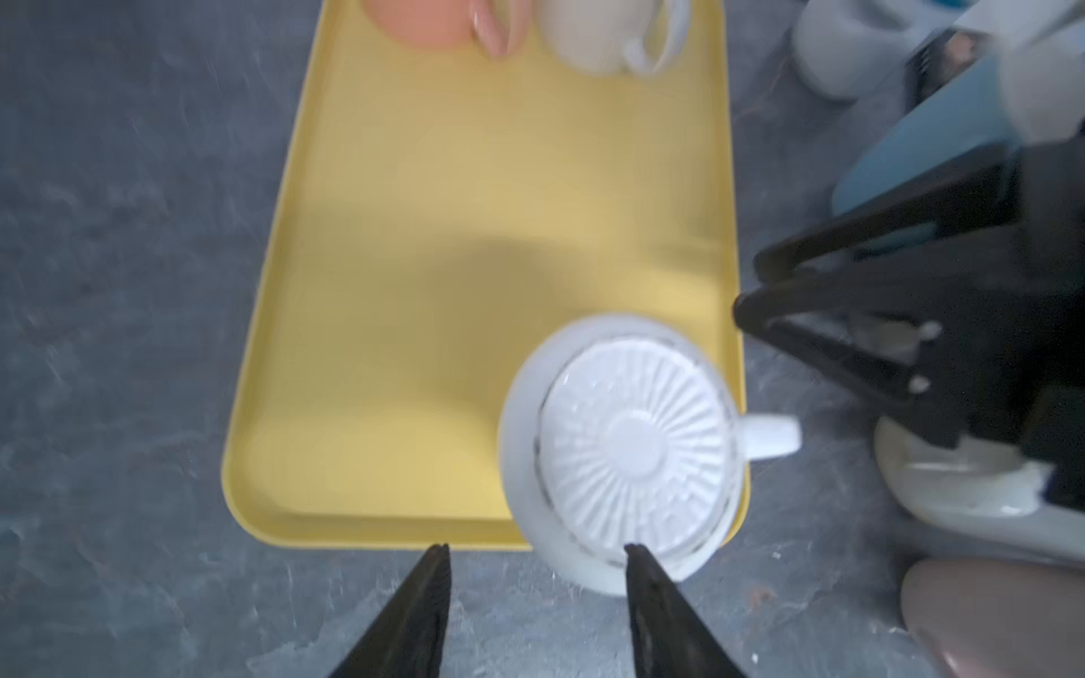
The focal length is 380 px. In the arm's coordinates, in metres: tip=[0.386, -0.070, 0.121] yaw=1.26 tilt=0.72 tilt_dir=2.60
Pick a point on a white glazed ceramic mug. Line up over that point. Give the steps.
White glazed ceramic mug: at (627, 443)
Going straight down, the gripper lands at: (515, 533)
Offset right in the picture ≈ 0.039 m
Offset up in the picture ≈ 0.027 m
Picture right, in the arm's axes = (cos(yaw), sin(yaw)) = (cos(1.26), sin(1.26)) = (0.306, 0.952)
Picture up, in the arm's axes = (-sin(yaw), cos(yaw)) = (-0.952, 0.306)
Move = offset right × picture right + offset up × picture up = 0.039 × (0.306, 0.952) + 0.027 × (-0.952, 0.306) = (-0.014, 0.045) m
Target = tip + move = (0.386, -0.070) + (-0.014, 0.045) = (0.372, -0.025) m
Distance to move = √((-0.014)² + 0.045²) = 0.047 m
Lined up already (within 0.02 m)? 0.047 ≥ 0.02, so no
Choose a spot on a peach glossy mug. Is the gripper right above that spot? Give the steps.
Peach glossy mug: at (435, 24)
Going straight down, the gripper lands at: (515, 533)
Offset right in the picture ≈ -0.043 m
Offset up in the picture ≈ 0.259 m
Picture right, in the arm's axes = (cos(yaw), sin(yaw)) = (cos(1.26), sin(1.26)) = (0.306, 0.952)
Picture up, in the arm's axes = (-sin(yaw), cos(yaw)) = (-0.952, 0.306)
Move = offset right × picture right + offset up × picture up = -0.043 × (0.306, 0.952) + 0.259 × (-0.952, 0.306) = (-0.260, 0.038) m
Target = tip + move = (0.386, -0.070) + (-0.260, 0.038) = (0.126, -0.032) m
Distance to move = √((-0.260)² + 0.038²) = 0.263 m
Lined up (within 0.02 m)? 0.263 ≥ 0.02, so no
